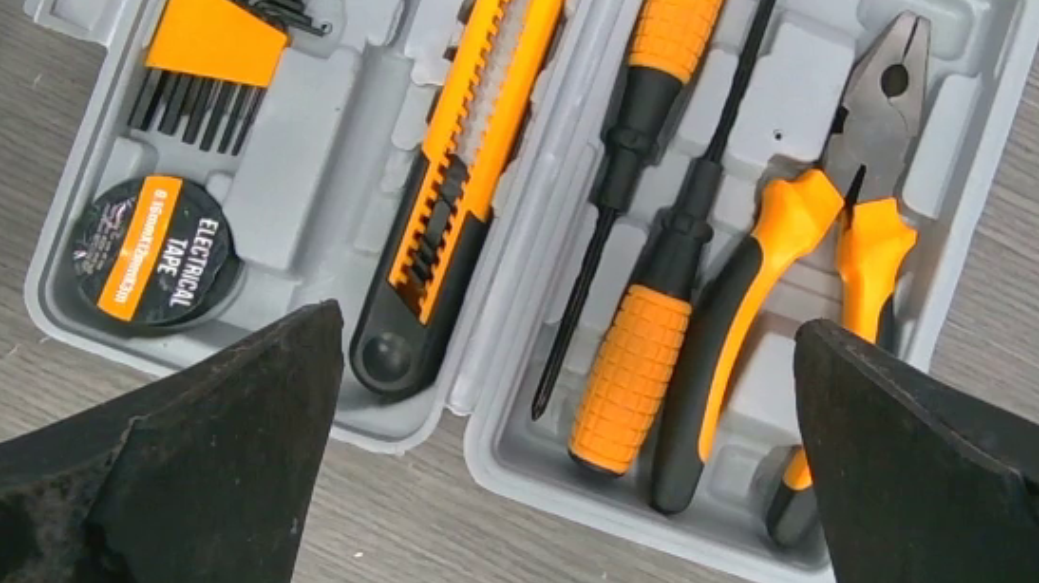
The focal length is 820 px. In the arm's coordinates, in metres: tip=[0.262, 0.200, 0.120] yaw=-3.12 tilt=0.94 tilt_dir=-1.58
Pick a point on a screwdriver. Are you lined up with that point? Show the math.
Screwdriver: at (639, 350)
Spot straight below the gripper: (556, 315)
Gap right in the picture: about 0.024 m
Gap up in the picture: about -0.011 m
Picture right, in the arm's axes = (cos(yaw), sin(yaw)) = (cos(-3.12), sin(-3.12)) = (-1.000, -0.022)
Picture up, in the arm's axes = (-sin(yaw), cos(yaw)) = (0.022, -1.000)
Move = gap right * picture right + gap up * picture up = 0.024 * (-1.000, -0.022) + (-0.011) * (0.022, -1.000) = (-0.024, 0.010) m
Target = tip + move = (0.262, 0.200) + (-0.024, 0.010) = (0.238, 0.210) m
Length of the move = sqrt((-0.024)^2 + 0.010^2) = 0.026 m
Lined up (within 0.02 m)? 0.026 >= 0.02, so no
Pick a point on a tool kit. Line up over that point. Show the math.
Tool kit: at (572, 105)
Spot straight below the gripper: (556, 315)
Gap right in the picture: about 0.004 m
Gap up in the picture: about 0.060 m
Picture right, in the arm's axes = (cos(yaw), sin(yaw)) = (cos(-3.12), sin(-3.12)) = (-1.000, -0.022)
Picture up, in the arm's axes = (-sin(yaw), cos(yaw)) = (0.022, -1.000)
Move = gap right * picture right + gap up * picture up = 0.004 * (-1.000, -0.022) + 0.060 * (0.022, -1.000) = (-0.003, -0.060) m
Target = tip + move = (0.262, 0.200) + (-0.003, -0.060) = (0.259, 0.140) m
Length of the move = sqrt((-0.003)^2 + (-0.060)^2) = 0.060 m
Lined up to begin with (within 0.02 m)? 0.060 >= 0.02, so no
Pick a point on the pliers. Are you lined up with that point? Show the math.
Pliers: at (846, 190)
Spot straight below the gripper: (556, 315)
Gap right in the picture: about 0.085 m
Gap up in the picture: about 0.036 m
Picture right, in the arm's axes = (cos(yaw), sin(yaw)) = (cos(-3.12), sin(-3.12)) = (-1.000, -0.022)
Picture up, in the arm's axes = (-sin(yaw), cos(yaw)) = (0.022, -1.000)
Move = gap right * picture right + gap up * picture up = 0.085 * (-1.000, -0.022) + 0.036 * (0.022, -1.000) = (-0.084, -0.038) m
Target = tip + move = (0.262, 0.200) + (-0.084, -0.038) = (0.178, 0.162) m
Length of the move = sqrt((-0.084)^2 + (-0.038)^2) = 0.092 m
Lined up (within 0.02 m)? 0.092 >= 0.02, so no
